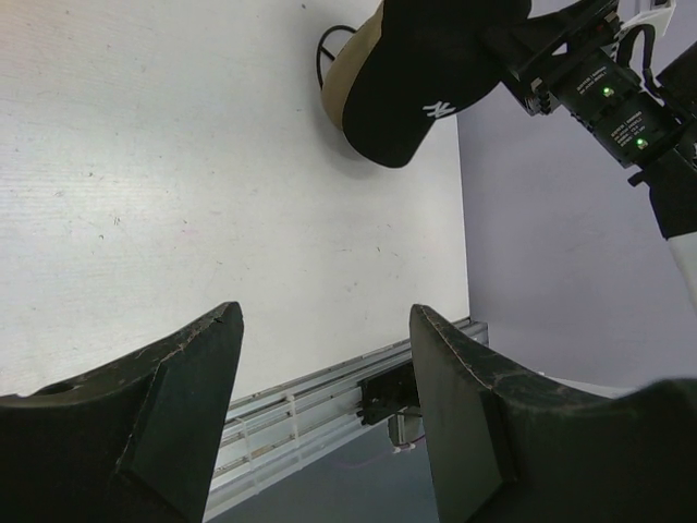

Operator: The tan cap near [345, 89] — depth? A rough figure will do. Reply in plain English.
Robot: 0.52 metres or so.
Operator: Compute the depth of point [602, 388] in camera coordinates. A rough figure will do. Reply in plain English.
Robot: It's about 0.74 metres away.
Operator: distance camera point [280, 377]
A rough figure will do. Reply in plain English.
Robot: Maybe 0.53 metres.
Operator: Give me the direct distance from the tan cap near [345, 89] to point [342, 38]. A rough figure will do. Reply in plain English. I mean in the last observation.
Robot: roughly 0.14 metres
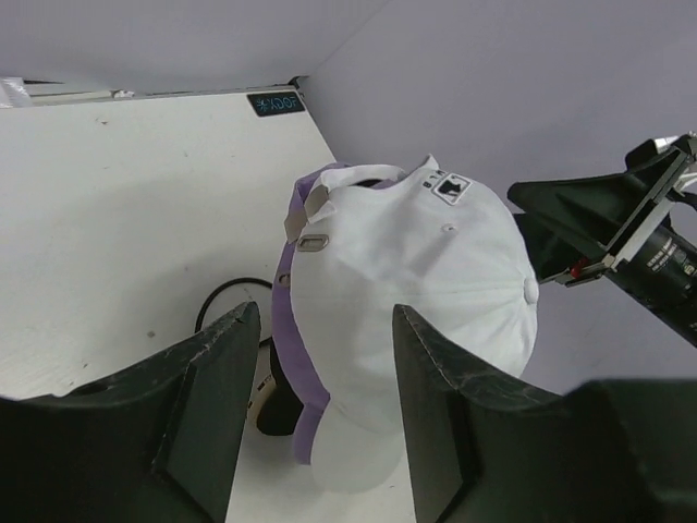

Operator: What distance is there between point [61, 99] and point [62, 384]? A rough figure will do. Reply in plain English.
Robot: Around 0.26 metres, point to point.
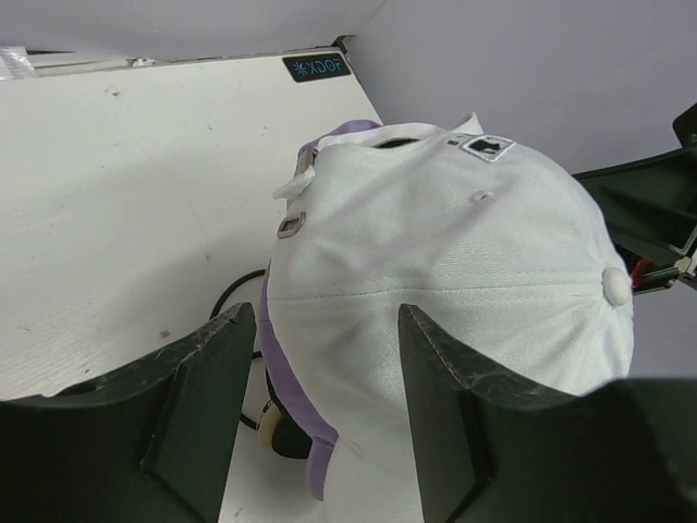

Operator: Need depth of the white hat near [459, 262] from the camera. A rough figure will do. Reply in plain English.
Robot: Close to 0.16 metres.
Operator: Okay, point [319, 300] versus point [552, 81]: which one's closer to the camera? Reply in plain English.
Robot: That would be point [319, 300].
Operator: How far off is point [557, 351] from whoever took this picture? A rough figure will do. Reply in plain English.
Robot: Estimated at 0.16 metres.
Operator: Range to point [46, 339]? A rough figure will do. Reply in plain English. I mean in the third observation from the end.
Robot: 0.35 metres.
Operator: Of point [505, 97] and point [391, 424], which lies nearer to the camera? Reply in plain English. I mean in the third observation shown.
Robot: That's point [391, 424].
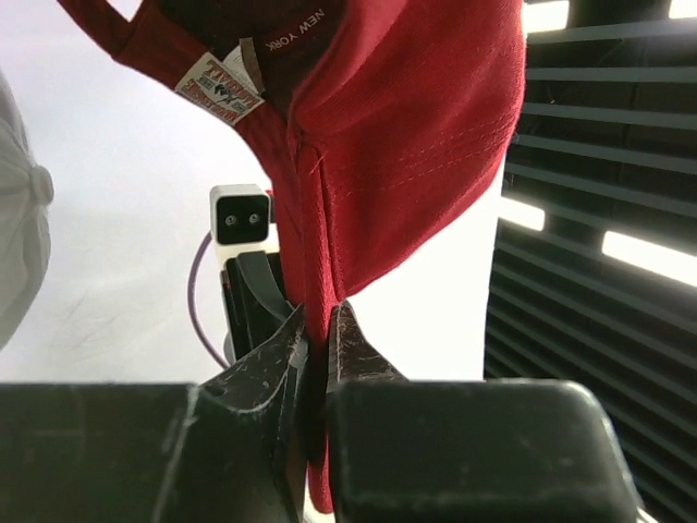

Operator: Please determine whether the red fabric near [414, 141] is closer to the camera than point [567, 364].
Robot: yes
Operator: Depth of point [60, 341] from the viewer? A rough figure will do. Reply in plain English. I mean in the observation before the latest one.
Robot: It's roughly 0.28 metres from the lens.
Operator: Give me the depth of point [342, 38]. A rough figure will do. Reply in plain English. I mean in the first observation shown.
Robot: 0.61 metres.
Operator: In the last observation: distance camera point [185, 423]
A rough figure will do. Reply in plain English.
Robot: That's 0.04 metres.
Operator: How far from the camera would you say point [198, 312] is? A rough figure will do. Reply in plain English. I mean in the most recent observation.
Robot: Close to 0.63 metres.
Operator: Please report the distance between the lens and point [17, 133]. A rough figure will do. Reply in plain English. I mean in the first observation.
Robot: I'd say 0.34 metres.
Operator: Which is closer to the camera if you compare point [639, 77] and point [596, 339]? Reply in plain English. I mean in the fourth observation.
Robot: Point [639, 77] is in front.
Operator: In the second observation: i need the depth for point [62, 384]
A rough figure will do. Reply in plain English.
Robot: Roughly 0.31 metres.
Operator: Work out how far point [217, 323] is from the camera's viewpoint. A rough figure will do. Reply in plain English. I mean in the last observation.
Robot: Roughly 0.65 metres from the viewpoint.
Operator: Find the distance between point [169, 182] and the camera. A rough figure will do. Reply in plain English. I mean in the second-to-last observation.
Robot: Approximately 0.36 metres.
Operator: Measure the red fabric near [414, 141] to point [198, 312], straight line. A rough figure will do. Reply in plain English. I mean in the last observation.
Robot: It comes to 0.56 metres.
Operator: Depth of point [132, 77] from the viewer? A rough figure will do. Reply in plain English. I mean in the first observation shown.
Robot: Maybe 0.40 metres.
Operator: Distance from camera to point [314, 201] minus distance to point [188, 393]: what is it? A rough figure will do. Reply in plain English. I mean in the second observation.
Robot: It's 0.18 metres farther away.
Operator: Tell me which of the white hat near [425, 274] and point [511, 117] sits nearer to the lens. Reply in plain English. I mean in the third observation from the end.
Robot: I'd say the white hat near [425, 274].
